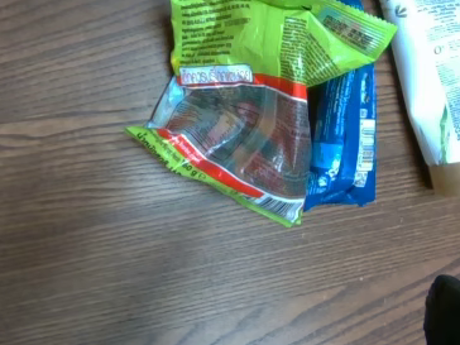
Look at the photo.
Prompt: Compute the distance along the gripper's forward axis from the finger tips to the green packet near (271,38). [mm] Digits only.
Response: 181

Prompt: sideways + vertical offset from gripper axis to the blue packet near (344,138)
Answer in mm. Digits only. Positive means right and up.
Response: 96, -42

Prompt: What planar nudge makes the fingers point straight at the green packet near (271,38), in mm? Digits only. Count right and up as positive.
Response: 41, 25

